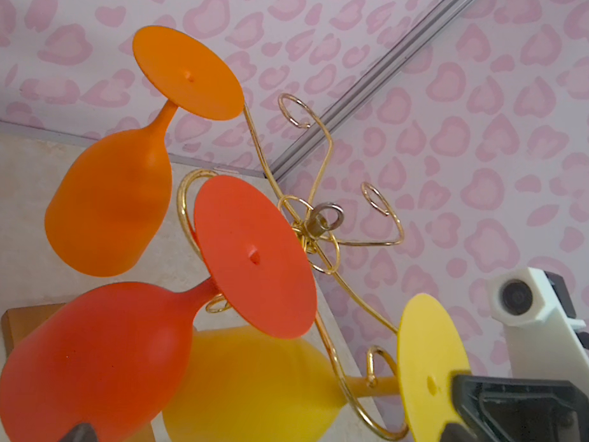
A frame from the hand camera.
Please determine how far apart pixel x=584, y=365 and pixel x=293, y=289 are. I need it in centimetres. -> 19.0 centimetres
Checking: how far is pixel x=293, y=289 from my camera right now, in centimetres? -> 19.7 centimetres
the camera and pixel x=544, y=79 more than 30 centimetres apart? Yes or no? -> Yes
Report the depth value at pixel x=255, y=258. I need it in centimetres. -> 18.8 centimetres
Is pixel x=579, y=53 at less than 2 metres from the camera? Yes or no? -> Yes
